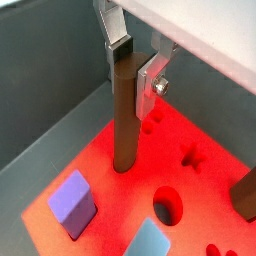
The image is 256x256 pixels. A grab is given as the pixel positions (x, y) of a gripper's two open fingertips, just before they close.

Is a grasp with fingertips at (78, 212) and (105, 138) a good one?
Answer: No

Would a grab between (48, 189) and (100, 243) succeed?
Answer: Yes

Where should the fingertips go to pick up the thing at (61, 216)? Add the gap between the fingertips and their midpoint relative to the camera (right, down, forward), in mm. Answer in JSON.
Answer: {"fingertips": [[54, 185], [100, 235]], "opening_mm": 64, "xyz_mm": [-50, 62, 158]}

